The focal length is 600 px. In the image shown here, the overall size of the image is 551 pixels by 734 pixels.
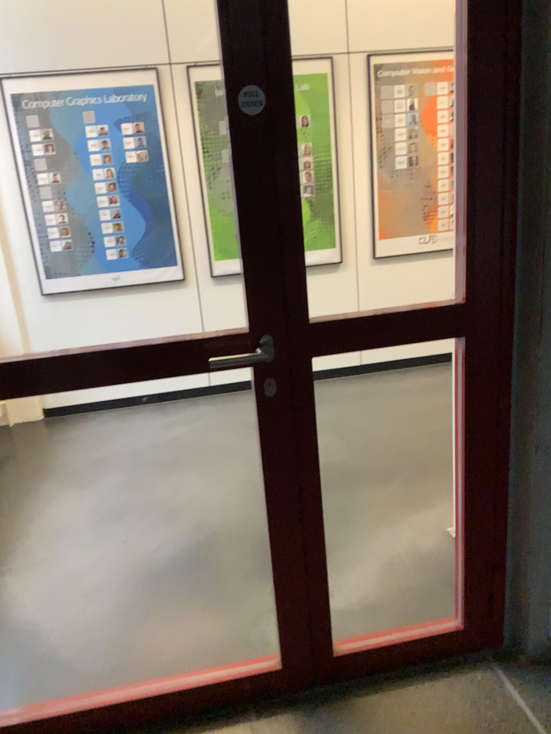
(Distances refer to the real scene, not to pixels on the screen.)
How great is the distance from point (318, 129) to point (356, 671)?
3.26m

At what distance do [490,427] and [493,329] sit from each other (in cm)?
28

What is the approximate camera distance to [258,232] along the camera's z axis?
1386 millimetres

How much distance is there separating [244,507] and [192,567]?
499 millimetres

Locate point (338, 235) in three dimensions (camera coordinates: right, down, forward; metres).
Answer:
(0.44, -0.85, 4.16)

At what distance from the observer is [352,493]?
2877mm

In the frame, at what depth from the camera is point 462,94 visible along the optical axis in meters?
1.40

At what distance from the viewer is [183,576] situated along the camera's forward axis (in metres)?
2.35

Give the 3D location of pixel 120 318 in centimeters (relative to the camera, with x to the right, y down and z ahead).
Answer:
(-102, -27, 401)

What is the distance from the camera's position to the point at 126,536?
266cm

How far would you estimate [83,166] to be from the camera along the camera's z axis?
147 inches

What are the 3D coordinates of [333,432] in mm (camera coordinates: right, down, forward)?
(347, 438, 3580)

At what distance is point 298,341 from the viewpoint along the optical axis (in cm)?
150

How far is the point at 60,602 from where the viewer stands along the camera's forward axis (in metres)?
2.26

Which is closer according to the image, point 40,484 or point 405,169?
point 40,484

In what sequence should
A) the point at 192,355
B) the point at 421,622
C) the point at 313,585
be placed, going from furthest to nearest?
1. the point at 421,622
2. the point at 313,585
3. the point at 192,355

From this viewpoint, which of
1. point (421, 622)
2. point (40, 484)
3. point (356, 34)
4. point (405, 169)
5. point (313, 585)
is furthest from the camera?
point (405, 169)

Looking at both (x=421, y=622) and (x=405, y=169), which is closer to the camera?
(x=421, y=622)

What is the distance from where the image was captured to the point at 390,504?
2.75 m

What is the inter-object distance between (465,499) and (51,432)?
298cm

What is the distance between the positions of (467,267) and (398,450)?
6.23 ft

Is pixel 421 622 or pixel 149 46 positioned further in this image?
pixel 149 46

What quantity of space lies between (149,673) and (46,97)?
127 inches
